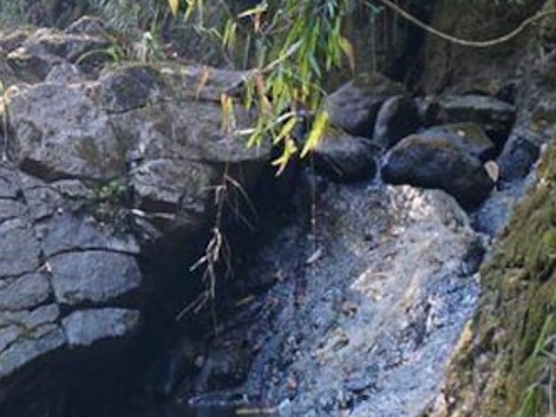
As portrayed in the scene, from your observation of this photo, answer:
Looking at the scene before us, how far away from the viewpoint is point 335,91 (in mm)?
10068

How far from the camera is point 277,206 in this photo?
9.42 metres

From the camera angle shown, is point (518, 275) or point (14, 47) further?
point (14, 47)

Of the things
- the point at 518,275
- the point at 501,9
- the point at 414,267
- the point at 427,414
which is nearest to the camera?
the point at 518,275

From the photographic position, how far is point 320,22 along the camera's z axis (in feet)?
13.2

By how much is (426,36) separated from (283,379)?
344cm

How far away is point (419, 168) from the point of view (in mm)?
8716

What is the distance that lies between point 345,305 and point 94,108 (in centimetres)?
231

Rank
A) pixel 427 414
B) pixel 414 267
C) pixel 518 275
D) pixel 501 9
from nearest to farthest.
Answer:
pixel 518 275 < pixel 427 414 < pixel 414 267 < pixel 501 9

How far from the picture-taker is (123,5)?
38.7 feet

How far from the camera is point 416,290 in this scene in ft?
26.2

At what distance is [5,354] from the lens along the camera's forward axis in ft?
25.4

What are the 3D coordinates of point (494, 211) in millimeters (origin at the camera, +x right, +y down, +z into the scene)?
(1427, 26, 8504)

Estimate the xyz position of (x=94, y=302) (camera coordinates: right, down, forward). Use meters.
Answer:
(-1.21, 0.62, 8.12)

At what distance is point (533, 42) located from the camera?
9.22 metres

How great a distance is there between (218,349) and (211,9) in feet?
12.4

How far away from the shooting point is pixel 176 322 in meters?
9.12

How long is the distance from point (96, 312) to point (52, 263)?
44 centimetres

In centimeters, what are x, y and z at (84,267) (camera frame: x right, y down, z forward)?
(-128, 39, 819)

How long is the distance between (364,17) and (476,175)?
2.35 meters

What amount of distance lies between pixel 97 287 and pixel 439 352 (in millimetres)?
2322

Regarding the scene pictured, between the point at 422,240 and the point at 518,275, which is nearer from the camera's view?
the point at 518,275

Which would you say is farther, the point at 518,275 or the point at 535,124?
the point at 535,124
